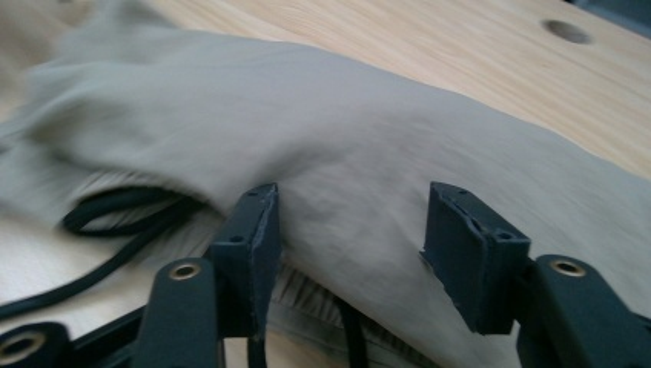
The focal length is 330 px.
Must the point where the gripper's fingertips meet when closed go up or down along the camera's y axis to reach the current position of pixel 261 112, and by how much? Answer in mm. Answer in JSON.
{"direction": "up", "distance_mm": 38}

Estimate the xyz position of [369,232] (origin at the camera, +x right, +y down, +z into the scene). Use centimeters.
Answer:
(1.5, 1.6, 11.3)

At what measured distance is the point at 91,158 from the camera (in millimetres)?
145

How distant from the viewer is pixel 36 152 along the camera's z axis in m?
0.154

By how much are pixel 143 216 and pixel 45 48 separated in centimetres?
15.9

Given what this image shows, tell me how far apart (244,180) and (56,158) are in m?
0.105

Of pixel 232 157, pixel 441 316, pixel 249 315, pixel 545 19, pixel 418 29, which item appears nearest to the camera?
pixel 249 315

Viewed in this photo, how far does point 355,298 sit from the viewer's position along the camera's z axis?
0.344 feet

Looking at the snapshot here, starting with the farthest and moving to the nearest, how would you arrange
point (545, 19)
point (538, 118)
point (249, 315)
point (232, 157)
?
1. point (545, 19)
2. point (538, 118)
3. point (232, 157)
4. point (249, 315)

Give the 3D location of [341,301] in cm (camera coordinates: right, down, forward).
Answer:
(0.6, 4.4, 12.4)

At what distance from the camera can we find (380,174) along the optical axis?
130 millimetres

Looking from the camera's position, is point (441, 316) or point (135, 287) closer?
point (441, 316)

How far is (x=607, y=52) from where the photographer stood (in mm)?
333

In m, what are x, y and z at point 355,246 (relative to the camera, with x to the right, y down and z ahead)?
(0.010, 0.021, 0.112)

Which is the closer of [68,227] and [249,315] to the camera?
[249,315]

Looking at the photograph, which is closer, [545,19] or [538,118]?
[538,118]

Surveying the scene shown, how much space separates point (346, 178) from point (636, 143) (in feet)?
0.819

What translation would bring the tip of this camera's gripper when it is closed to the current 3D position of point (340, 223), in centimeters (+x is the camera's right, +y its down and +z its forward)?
(-0.4, 0.7, 0.5)

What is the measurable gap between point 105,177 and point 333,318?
4.35 inches

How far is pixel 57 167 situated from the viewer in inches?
5.92

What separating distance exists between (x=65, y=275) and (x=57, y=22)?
19.6cm

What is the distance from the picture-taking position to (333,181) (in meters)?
0.123

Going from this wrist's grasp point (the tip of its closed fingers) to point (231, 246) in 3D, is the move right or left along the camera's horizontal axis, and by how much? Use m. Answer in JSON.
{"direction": "left", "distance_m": 0.028}

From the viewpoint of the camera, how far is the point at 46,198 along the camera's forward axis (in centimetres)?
13.9

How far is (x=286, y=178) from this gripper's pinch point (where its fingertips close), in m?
0.026

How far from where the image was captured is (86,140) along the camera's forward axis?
0.151 m

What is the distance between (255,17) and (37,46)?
14.9 cm
